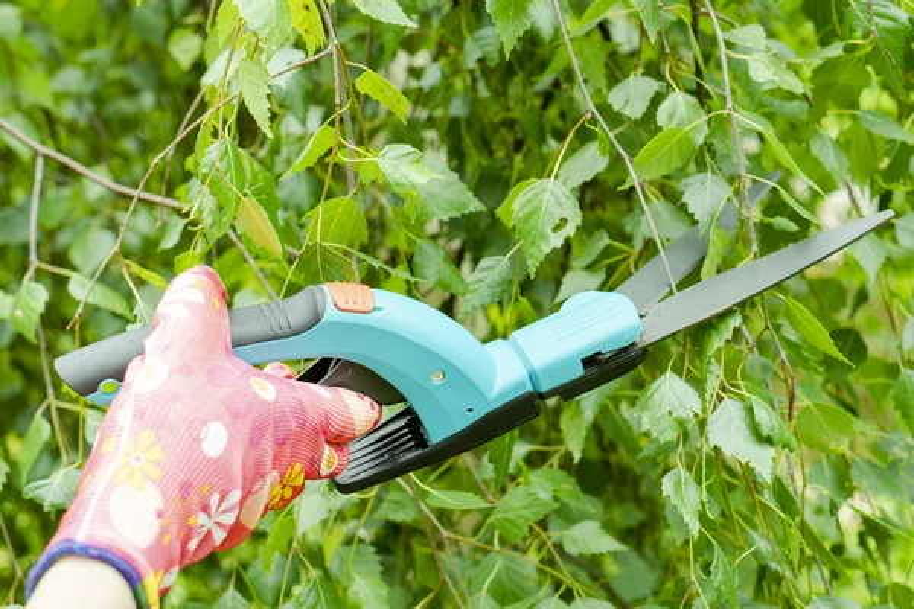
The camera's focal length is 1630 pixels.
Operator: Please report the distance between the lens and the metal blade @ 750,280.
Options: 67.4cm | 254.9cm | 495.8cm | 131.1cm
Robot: 67.4cm
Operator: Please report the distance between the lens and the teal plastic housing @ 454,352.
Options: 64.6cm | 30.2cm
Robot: 64.6cm
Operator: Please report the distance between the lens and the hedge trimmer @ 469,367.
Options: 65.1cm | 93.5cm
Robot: 65.1cm
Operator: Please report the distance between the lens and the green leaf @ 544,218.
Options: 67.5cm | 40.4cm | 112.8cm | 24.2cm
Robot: 67.5cm
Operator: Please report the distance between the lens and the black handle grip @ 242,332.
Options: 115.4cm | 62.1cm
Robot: 62.1cm
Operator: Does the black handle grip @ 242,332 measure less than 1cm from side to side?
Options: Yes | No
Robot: No
